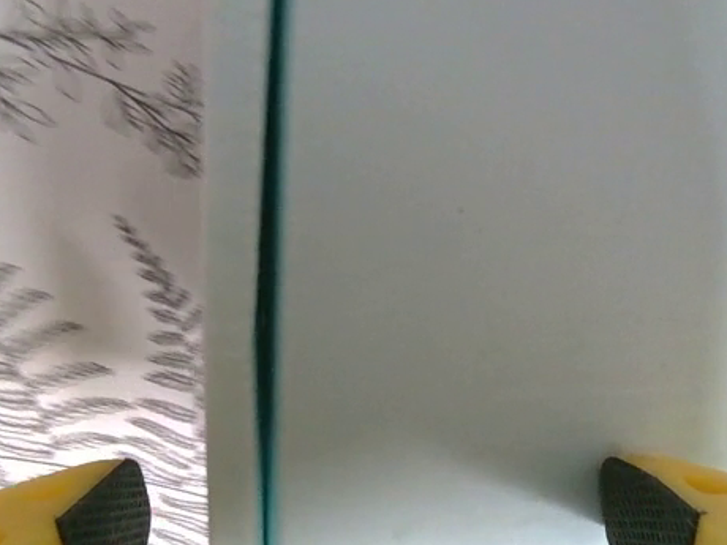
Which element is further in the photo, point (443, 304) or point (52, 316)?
point (52, 316)

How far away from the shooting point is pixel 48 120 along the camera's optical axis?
3.95 inches

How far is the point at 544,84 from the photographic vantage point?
78 millimetres

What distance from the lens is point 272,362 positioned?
0.263ft

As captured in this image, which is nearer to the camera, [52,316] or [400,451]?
[400,451]

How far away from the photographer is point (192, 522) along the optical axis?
0.127 metres

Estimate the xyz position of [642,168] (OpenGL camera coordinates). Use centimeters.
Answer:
(3.8, 1.4, -8.2)

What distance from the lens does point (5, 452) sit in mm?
115

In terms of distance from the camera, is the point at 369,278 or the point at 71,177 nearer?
the point at 369,278

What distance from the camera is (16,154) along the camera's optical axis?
0.331 ft

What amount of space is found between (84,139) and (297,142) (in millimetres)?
48

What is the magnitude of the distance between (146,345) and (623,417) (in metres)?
0.083

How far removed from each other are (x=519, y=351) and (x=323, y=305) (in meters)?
0.028

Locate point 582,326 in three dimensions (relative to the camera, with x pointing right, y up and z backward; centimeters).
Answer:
(3.1, -0.7, -8.6)

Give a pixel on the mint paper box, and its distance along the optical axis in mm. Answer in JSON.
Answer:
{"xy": [517, 198], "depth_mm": 81}

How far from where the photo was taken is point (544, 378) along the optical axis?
87 millimetres

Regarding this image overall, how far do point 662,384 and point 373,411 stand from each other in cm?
4.3

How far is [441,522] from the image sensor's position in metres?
0.088
